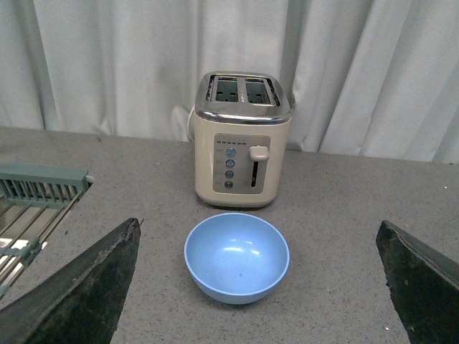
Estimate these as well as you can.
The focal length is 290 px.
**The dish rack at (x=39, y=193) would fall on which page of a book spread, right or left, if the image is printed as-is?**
left

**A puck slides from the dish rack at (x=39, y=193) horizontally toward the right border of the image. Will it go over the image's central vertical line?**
yes

